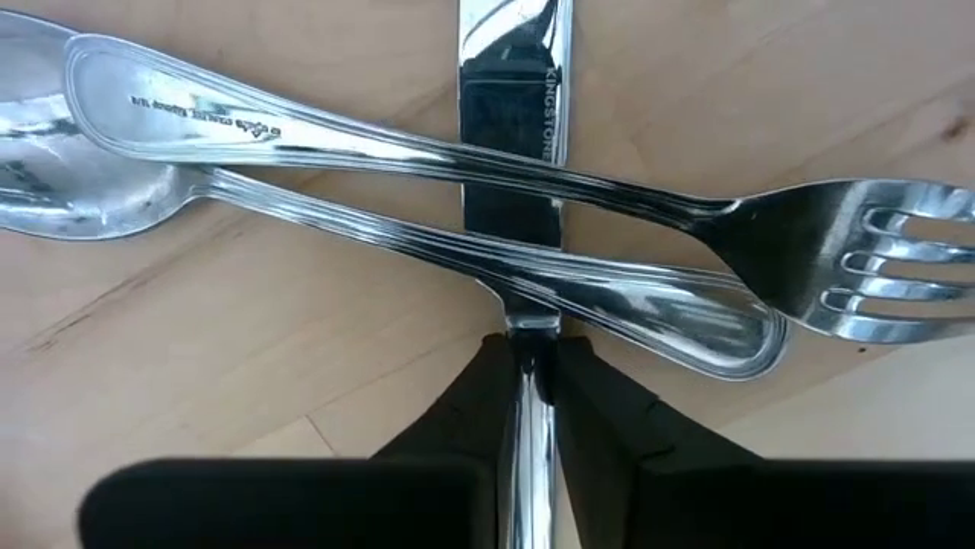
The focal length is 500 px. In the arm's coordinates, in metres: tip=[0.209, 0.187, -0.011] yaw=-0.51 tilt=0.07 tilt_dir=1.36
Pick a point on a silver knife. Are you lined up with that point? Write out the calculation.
Silver knife: at (511, 92)
Spot straight below the gripper: (537, 366)
Gap right in the picture: about -0.007 m
Gap up in the picture: about 0.056 m
Picture right, in the arm's axes = (cos(yaw), sin(yaw)) = (cos(-0.51), sin(-0.51)) = (0.873, -0.488)
Picture up, in the arm's axes = (-sin(yaw), cos(yaw)) = (0.488, 0.873)
Move = gap right * picture right + gap up * picture up = -0.007 * (0.873, -0.488) + 0.056 * (0.488, 0.873) = (0.021, 0.052) m
New position = tip + move = (0.209, 0.187) + (0.021, 0.052) = (0.230, 0.239) m
Length of the move = sqrt(0.021^2 + 0.052^2) = 0.056 m
Lined up (within 0.02 m)? 0.056 >= 0.02, so no
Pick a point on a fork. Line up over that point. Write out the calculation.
Fork: at (853, 250)
Spot straight below the gripper: (537, 366)
Gap right in the picture: about 0.048 m
Gap up in the picture: about 0.030 m
Picture right, in the arm's axes = (cos(yaw), sin(yaw)) = (cos(-0.51), sin(-0.51)) = (0.873, -0.488)
Picture up, in the arm's axes = (-sin(yaw), cos(yaw)) = (0.488, 0.873)
Move = gap right * picture right + gap up * picture up = 0.048 * (0.873, -0.488) + 0.030 * (0.488, 0.873) = (0.057, 0.003) m
New position = tip + move = (0.209, 0.187) + (0.057, 0.003) = (0.266, 0.190) m
Length of the move = sqrt(0.057^2 + 0.003^2) = 0.057 m
Lined up to begin with (within 0.02 m)? 0.057 >= 0.02, so no
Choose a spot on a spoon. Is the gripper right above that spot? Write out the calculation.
Spoon: at (92, 199)
Spot straight below the gripper: (537, 366)
Gap right in the picture: about -0.079 m
Gap up in the picture: about 0.038 m
Picture right, in the arm's axes = (cos(yaw), sin(yaw)) = (cos(-0.51), sin(-0.51)) = (0.873, -0.488)
Picture up, in the arm's axes = (-sin(yaw), cos(yaw)) = (0.488, 0.873)
Move = gap right * picture right + gap up * picture up = -0.079 * (0.873, -0.488) + 0.038 * (0.488, 0.873) = (-0.050, 0.072) m
New position = tip + move = (0.209, 0.187) + (-0.050, 0.072) = (0.159, 0.259) m
Length of the move = sqrt((-0.050)^2 + 0.072^2) = 0.088 m
Lined up (within 0.02 m)? 0.088 >= 0.02, so no
